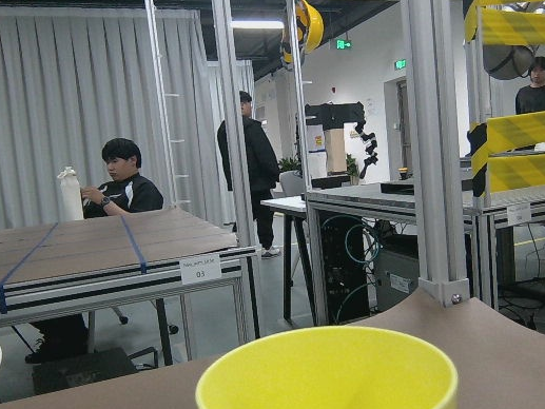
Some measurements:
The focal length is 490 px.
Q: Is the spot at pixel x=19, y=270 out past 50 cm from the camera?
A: Yes
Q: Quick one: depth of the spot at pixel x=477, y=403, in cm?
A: Around 29.1 cm.
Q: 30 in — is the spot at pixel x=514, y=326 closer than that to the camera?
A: Yes
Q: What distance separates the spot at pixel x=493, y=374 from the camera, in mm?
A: The camera is 320 mm from the spot at pixel x=493, y=374.
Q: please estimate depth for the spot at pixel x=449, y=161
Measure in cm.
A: Approximately 46.6 cm.
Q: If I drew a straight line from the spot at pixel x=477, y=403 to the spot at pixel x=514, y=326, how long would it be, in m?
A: That's roughly 0.133 m.
